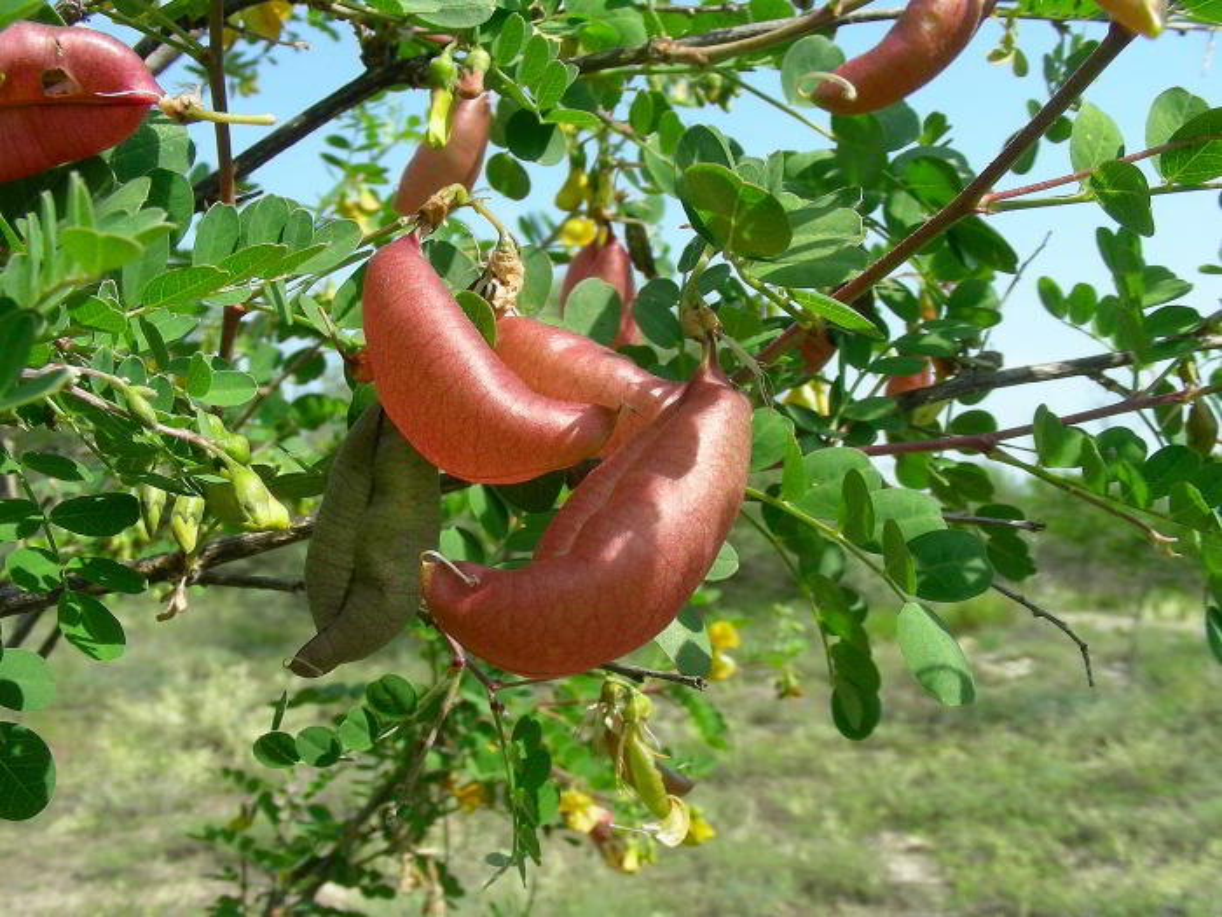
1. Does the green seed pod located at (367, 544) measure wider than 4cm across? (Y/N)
N
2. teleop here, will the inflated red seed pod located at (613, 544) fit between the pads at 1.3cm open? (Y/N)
N
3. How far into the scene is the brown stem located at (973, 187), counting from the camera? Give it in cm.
30.1cm
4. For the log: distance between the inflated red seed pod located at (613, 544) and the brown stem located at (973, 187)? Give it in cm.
9.3cm
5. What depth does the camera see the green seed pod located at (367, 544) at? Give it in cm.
29.3cm
